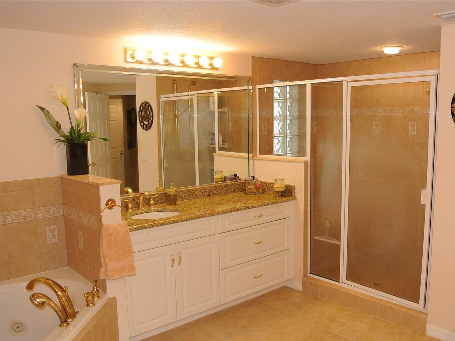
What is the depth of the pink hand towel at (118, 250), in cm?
255.6
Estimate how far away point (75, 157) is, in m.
3.08
